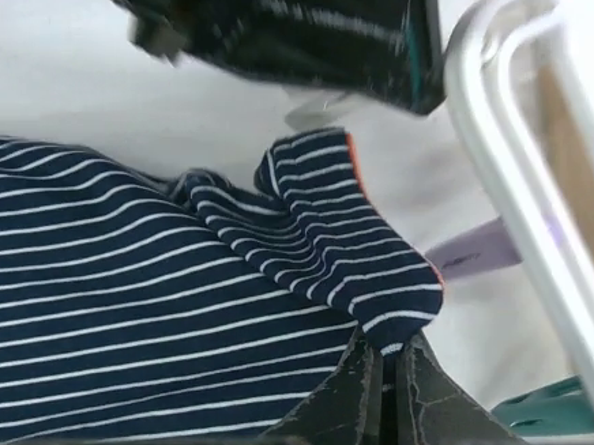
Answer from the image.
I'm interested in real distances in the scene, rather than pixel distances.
Straight-line distance, pixel <119, 193> to pixel <218, 312>: 2 inches.
Straight-line distance, pixel <160, 202> to pixel <421, 237>: 5 inches.
Straight-line distance, pixel <18, 158> to pixel <417, 227>: 6 inches.
Pixel <417, 227> sits 11 inches from the camera.
The camera's distance to pixel <119, 193> is greater than its distance to pixel <383, 53> by 3 inches.
